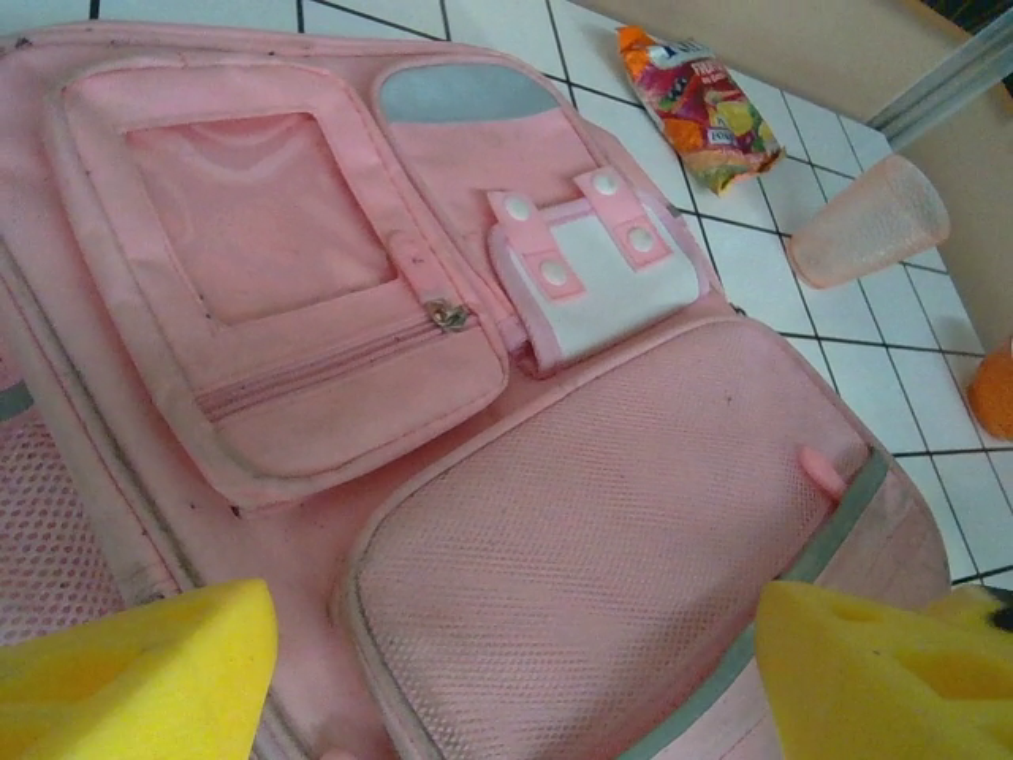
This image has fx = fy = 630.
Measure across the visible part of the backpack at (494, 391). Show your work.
Physical span ≈ 29.5 cm
Edge pixels: (32, 391), (831, 391)
Span in pixels = 831 - 32 = 799 px
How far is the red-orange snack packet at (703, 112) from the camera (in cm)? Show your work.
Physical span ≈ 13.6 cm
Edge pixels: (651, 36), (747, 176)
Span in pixels = √((747 - 651)² + (176 - 36)²) = 170 px
Distance from the camera = focal length · physical span / span in pixels = 630 · 13.6 / 170 = 50.4 cm
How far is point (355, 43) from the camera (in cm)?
26.8
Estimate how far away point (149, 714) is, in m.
0.063
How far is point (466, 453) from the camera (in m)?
0.199
